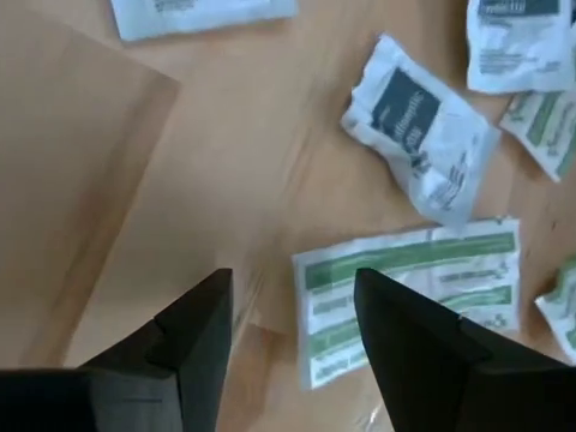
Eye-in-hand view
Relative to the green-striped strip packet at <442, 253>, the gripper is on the left.
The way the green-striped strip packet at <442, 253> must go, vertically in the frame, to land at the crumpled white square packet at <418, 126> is up.
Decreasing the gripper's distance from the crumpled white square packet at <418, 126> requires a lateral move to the right.
